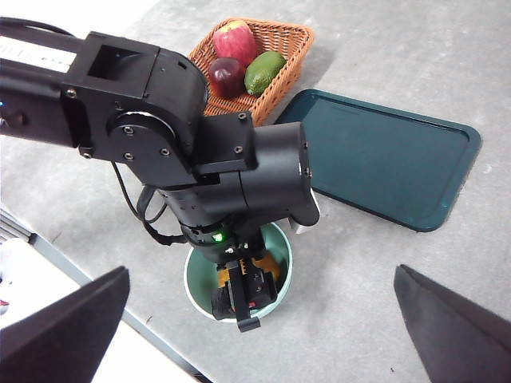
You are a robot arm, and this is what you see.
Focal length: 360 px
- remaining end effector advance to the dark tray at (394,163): 0.34 m
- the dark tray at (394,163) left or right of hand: right
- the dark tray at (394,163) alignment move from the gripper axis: right 0.17 m, then down 0.06 m
